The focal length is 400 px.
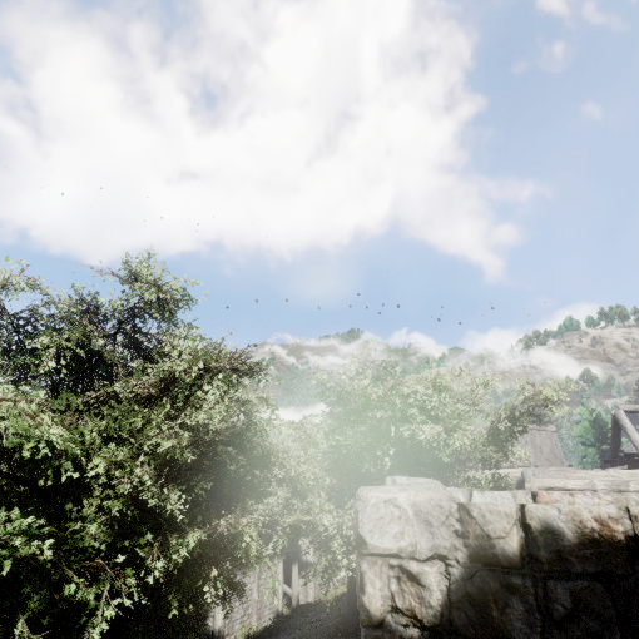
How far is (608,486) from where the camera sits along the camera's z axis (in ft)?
50.2

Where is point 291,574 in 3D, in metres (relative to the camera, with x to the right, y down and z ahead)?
(-1.86, 17.11, 26.81)

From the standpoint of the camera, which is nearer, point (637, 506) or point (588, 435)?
point (637, 506)

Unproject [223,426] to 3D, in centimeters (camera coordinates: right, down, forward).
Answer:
(-122, 138, 515)

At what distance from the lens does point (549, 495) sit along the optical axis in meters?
2.63

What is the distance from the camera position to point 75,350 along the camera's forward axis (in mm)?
6136

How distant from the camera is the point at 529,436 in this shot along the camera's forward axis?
32261mm

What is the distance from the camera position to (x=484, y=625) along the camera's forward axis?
2.50 metres

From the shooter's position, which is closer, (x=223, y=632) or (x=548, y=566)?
(x=548, y=566)

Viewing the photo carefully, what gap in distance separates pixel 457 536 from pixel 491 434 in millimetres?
10382

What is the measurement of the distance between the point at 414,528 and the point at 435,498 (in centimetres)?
26

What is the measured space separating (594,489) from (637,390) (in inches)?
2821

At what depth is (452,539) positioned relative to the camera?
2.73 metres

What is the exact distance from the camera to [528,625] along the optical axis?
241cm

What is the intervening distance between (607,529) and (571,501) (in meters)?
0.22

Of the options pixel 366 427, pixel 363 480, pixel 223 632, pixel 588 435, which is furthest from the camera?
pixel 588 435

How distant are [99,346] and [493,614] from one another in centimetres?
596

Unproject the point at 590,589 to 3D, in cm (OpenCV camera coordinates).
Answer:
(162, 162, 234)

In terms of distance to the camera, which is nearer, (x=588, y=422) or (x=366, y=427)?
(x=366, y=427)

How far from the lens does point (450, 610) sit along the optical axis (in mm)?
2598

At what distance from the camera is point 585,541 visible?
243cm

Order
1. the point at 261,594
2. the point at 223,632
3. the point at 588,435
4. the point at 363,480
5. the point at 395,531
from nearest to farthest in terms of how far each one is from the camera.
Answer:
the point at 395,531 < the point at 363,480 < the point at 223,632 < the point at 261,594 < the point at 588,435

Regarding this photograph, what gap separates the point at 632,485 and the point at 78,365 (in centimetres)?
1883
